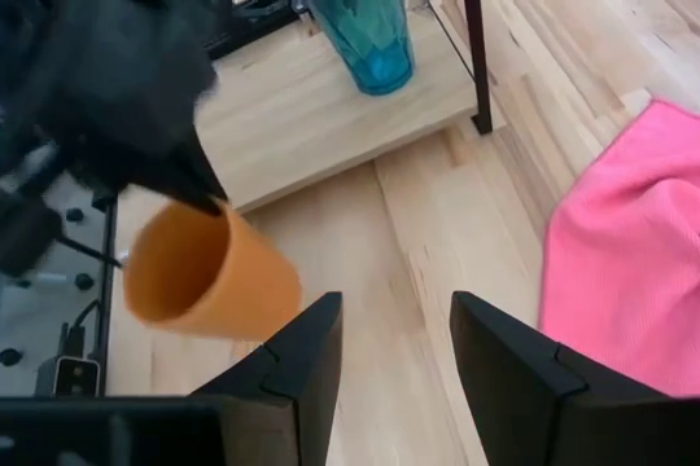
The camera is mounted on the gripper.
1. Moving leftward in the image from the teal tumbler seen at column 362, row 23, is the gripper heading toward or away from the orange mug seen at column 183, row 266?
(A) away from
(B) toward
(B) toward
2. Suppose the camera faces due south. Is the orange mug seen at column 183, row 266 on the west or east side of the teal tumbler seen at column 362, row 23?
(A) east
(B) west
(A) east
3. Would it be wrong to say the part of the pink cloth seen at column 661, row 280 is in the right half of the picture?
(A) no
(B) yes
(A) no
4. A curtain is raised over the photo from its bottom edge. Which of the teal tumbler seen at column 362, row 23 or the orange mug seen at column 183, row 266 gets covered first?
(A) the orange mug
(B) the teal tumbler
(A) the orange mug
